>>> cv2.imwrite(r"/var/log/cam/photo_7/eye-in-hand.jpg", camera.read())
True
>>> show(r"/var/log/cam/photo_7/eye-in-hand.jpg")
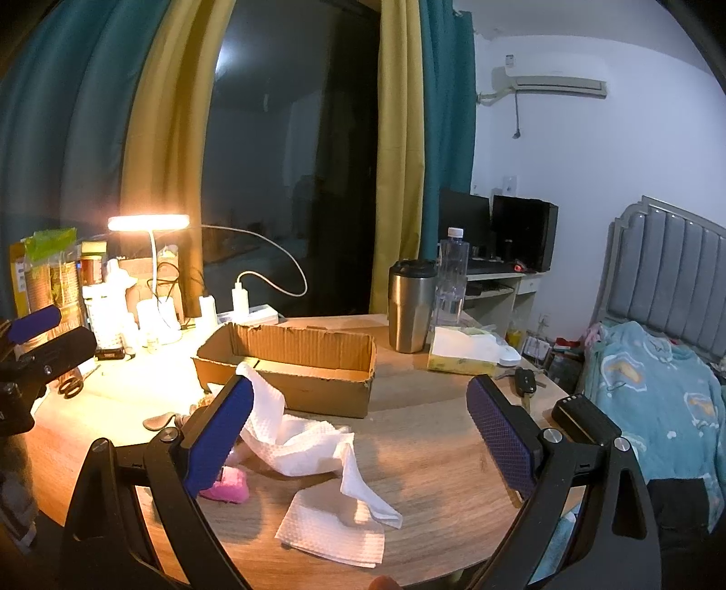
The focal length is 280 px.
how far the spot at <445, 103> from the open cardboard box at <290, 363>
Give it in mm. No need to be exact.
1647 millimetres
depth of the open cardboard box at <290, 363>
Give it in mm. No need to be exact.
462 millimetres
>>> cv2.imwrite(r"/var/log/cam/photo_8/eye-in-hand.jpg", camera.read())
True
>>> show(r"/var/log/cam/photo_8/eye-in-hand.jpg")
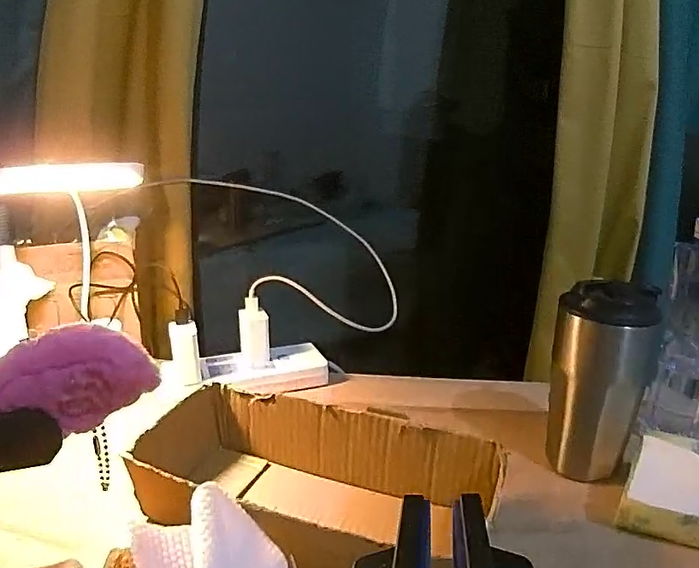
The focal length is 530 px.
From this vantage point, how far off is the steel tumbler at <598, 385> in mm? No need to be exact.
376 millimetres
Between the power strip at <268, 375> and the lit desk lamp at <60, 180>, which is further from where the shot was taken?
The power strip
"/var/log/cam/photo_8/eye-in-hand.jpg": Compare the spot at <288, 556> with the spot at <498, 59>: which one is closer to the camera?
The spot at <288, 556>
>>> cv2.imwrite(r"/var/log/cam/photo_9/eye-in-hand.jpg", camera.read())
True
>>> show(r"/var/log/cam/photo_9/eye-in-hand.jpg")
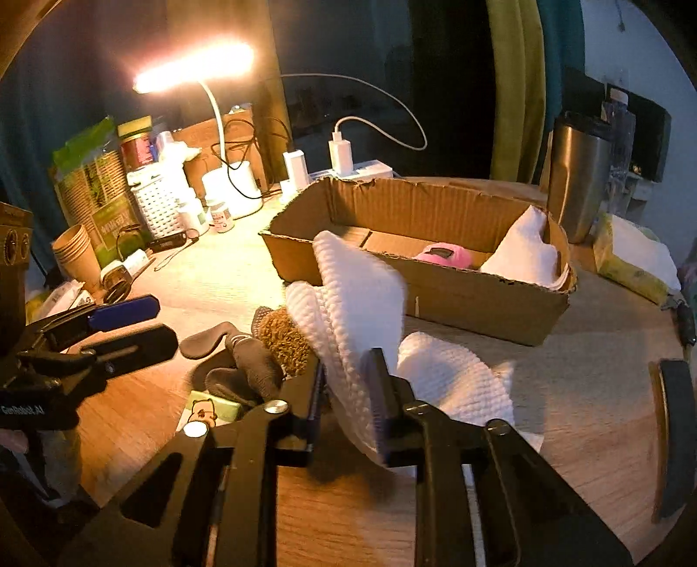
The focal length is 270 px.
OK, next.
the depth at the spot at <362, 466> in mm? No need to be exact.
139 millimetres
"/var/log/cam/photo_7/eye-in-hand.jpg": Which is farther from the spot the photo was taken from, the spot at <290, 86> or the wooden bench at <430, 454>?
The spot at <290, 86>
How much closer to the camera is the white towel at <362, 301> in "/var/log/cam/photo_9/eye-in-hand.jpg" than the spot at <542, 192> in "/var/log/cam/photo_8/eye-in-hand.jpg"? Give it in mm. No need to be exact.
917 millimetres
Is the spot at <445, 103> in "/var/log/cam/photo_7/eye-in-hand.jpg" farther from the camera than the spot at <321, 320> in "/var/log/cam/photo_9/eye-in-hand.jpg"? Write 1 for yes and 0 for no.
1
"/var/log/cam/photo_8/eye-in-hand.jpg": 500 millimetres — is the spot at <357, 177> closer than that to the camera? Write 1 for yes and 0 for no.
0
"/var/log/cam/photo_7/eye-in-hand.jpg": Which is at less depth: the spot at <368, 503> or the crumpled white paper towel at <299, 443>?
The spot at <368, 503>
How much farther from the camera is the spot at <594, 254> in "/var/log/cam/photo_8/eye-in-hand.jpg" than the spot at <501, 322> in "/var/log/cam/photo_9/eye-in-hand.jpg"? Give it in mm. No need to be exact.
746 millimetres
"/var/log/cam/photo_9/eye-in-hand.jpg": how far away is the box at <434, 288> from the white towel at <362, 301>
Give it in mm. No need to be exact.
65 millimetres
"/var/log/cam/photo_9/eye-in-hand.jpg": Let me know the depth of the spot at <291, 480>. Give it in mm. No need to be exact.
135 millimetres
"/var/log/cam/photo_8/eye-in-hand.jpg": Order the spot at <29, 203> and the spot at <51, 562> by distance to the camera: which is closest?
The spot at <51, 562>
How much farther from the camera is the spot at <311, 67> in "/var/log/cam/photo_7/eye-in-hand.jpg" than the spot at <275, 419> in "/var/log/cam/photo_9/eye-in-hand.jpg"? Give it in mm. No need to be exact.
789 millimetres
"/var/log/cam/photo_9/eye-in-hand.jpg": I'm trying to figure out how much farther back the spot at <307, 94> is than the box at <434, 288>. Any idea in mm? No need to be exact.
350 millimetres
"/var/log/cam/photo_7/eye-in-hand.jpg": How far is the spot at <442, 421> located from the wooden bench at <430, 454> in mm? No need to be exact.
64 millimetres
